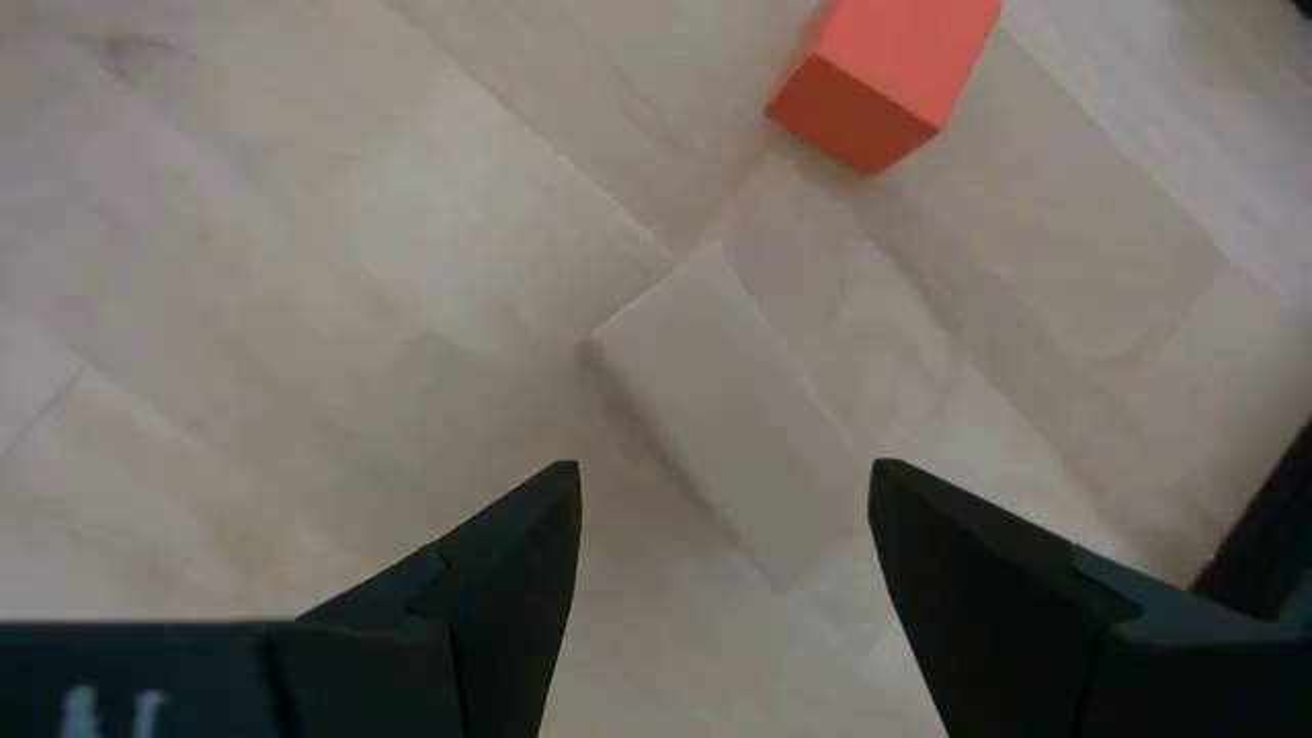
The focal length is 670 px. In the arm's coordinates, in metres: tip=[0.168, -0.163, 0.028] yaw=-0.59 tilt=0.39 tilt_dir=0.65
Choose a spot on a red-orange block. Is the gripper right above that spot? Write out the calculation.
Red-orange block: pixel (884, 66)
Going straight down, the gripper lands at: (689, 461)
Offset right in the image ~ 0.034 m
Offset up in the image ~ 0.077 m
Image right, in the arm's axes = (cos(yaw), sin(yaw)) = (cos(-0.59), sin(-0.59)) = (0.831, -0.556)
Image up, in the arm's axes = (-sin(yaw), cos(yaw)) = (0.556, 0.831)
Move = offset right * image right + offset up * image up = 0.034 * (0.831, -0.556) + 0.077 * (0.556, 0.831) = (0.071, 0.045) m
Goal = tip + move = (0.168, -0.163) + (0.071, 0.045) = (0.239, -0.118) m
Length of the move = sqrt(0.071**2 + 0.045**2) = 0.084 m
Lined up (within 0.02 m)? 0.084 >= 0.02, so no
